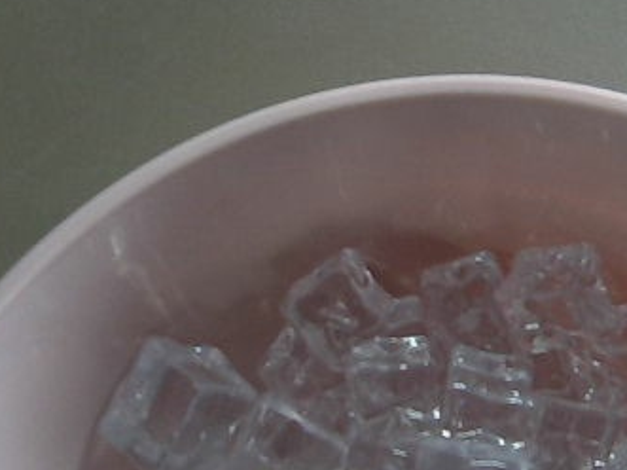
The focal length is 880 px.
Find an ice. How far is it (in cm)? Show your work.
Pixel: (177, 408)
Opposite edges: (141, 469), (213, 348)
Span in the image = sqrt((213 - 141)^2 + (469 - 348)^2) = 141 px
Real span ≈ 3.1 cm
Depth = focal length * real span / span in the image = 880 * 3.1 / 141 = 19.3 cm
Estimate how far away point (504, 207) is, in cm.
18.4
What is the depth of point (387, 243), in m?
0.20
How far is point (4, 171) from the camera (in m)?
0.25
